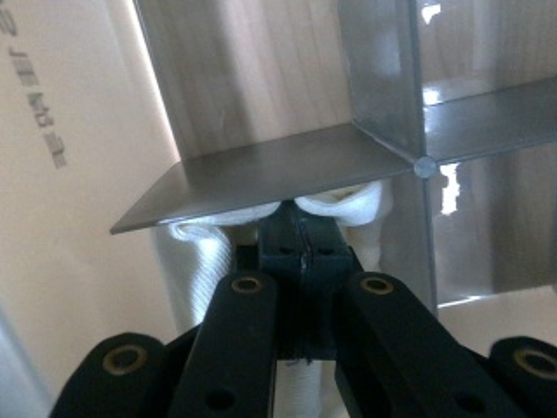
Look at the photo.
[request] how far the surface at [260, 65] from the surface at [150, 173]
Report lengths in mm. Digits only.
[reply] 44
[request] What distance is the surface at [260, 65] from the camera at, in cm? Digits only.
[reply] 10.8
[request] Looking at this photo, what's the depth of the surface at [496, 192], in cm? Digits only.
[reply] 12.5
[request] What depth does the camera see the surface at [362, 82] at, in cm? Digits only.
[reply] 11.1
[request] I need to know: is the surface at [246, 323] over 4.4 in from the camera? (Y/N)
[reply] N
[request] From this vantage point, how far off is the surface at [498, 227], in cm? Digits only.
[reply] 12.9
